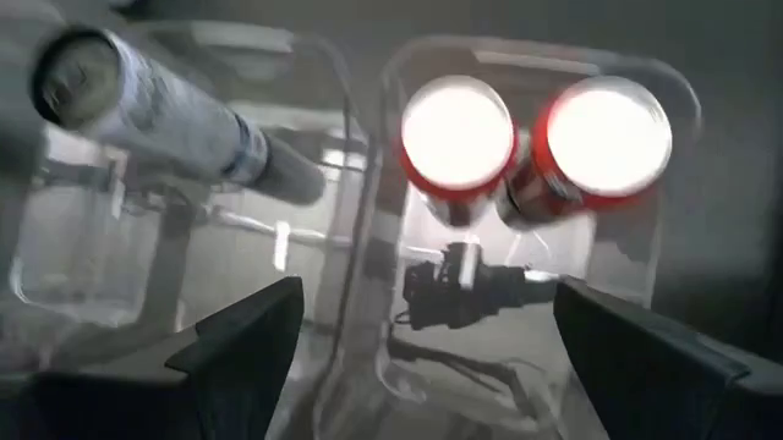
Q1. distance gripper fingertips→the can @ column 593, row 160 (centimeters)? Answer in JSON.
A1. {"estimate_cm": 12.8}

